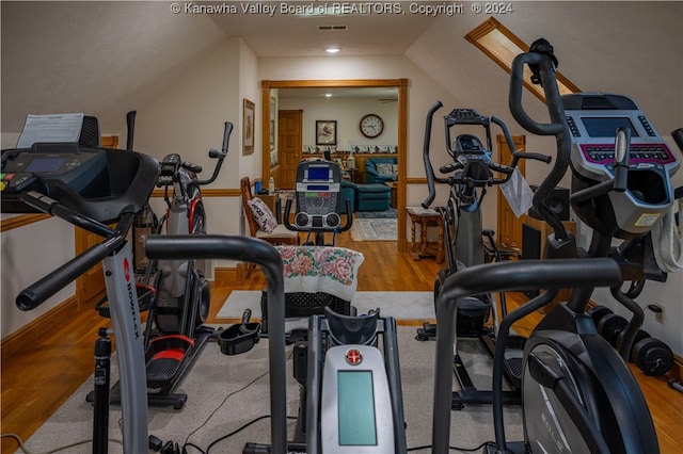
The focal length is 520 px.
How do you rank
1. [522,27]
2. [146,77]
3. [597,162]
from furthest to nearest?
[146,77]
[522,27]
[597,162]

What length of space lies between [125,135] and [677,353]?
177 inches

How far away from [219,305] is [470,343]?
202 centimetres

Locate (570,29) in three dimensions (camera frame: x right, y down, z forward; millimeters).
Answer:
(1272, -1100, 2912)

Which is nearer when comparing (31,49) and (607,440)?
(607,440)

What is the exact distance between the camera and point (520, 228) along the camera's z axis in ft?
16.9

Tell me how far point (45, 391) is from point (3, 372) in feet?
1.33

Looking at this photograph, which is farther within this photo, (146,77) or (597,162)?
(146,77)

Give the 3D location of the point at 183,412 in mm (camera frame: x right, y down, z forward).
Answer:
(-762, 896, 2521)

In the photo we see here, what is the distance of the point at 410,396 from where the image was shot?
2688mm

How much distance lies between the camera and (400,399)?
1482 mm

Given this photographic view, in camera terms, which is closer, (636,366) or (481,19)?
(636,366)

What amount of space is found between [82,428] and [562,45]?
3.23 metres

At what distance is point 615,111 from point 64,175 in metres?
1.68

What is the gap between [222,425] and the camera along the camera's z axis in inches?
94.7

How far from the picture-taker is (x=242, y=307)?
13.8 ft

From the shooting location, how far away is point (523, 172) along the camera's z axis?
16.6ft

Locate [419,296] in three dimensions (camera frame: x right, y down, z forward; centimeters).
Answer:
(68, 60, 454)

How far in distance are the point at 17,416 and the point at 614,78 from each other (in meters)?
3.51

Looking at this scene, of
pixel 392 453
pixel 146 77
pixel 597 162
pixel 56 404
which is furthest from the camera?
pixel 146 77

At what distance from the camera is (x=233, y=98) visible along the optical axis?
4891 mm

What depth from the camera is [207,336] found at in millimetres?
3172

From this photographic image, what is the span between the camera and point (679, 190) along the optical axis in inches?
62.2
